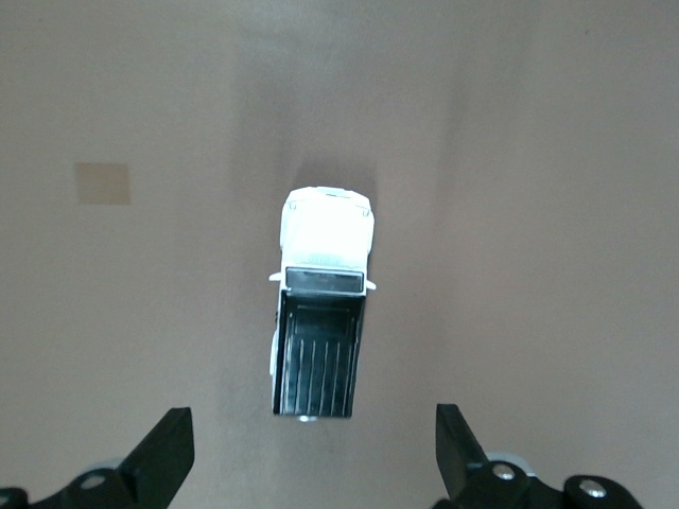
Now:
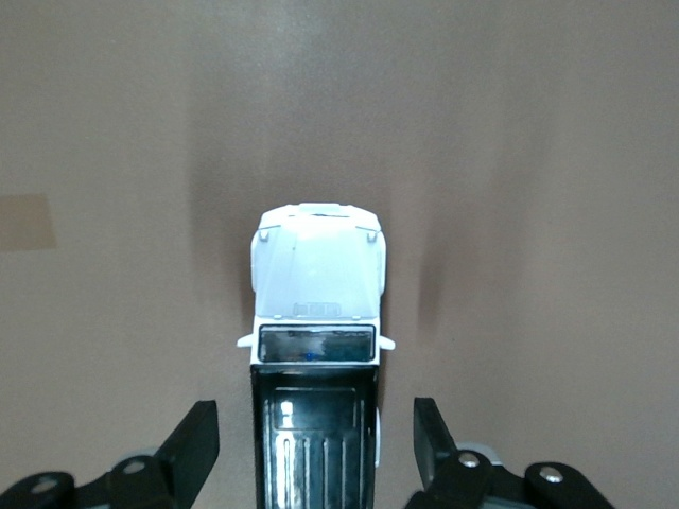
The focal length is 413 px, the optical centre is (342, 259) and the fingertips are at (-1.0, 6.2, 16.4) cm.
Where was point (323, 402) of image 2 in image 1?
[327, 317]
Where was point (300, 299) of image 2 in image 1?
[314, 252]
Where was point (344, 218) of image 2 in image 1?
[347, 199]
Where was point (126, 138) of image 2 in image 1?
[191, 128]
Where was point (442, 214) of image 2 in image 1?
[413, 202]
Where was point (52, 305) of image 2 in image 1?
[122, 249]
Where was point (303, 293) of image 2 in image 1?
[317, 248]
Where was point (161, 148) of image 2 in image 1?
[216, 138]
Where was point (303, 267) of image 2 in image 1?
[318, 230]
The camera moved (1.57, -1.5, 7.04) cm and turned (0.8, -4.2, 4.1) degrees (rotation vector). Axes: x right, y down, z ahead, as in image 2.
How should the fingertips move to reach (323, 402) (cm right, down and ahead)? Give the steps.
In image 1: (327, 317)
Lens distortion: small
With the camera's turn undone = (327, 317) rotated by (-0.8, 4.2, -4.1) degrees = (362, 323)
Parallax in y = 323 - 402 = -79 px
Pixels from centre = 323 - 259 = 64 px
Depth = (focal length * move down - pixels from centre * move ahead) / parallax = (413 * (-1.5) - 64 * 7.04) / (-79) = (-619.5 - 450.56) / (-79) = -1070.06 / (-79) = 13.5 cm
Right of the camera = (x - centre x) * depth / focal length = (323 - 342) * 13.5 / 413 = -0.6 cm
Down from the camera = (y - centre y) * depth / focal length = (402 - 259) * 13.5 / 413 = 4.7 cm
Offset = (right, down, depth) - fingertips = (-0.6, 4.7, 13.5) - (-1.0, 6.2, 16.4) = (0.4, -1.5, -2.9) cm
Would closing now pinch that exact spot? maybe
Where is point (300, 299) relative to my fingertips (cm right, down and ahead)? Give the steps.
In image 1: (314, 252)
Lens distortion: small
With the camera's turn undone = (314, 252) rotated by (-0.8, 4.2, -4.1) degrees = (344, 259)
Parallax in x = 344 - 300 = 44 px
Pixels from centre = 344 - 342 = 2 px
Depth = (focal length * move right - pixels from centre * move ahead) / parallax = (413 * 1.57 - 2 * 7.04) / 44 = (648.41 - 14.08) / 44 = 634.33 / 44 = 14.4 cm
Right of the camera = (x - centre x) * depth / focal length = (300 - 342) * 14.4 / 413 = -1.5 cm
Down from the camera = (y - centre y) * depth / focal length = (299 - 259) * 14.4 / 413 = 1.4 cm
Offset = (right, down, depth) - fingertips = (-1.5, 1.4, 14.4) - (-1.0, 6.2, 16.4) = (-0.5, -4.8, -2.0) cm
Would closing now pinch that exact spot? no
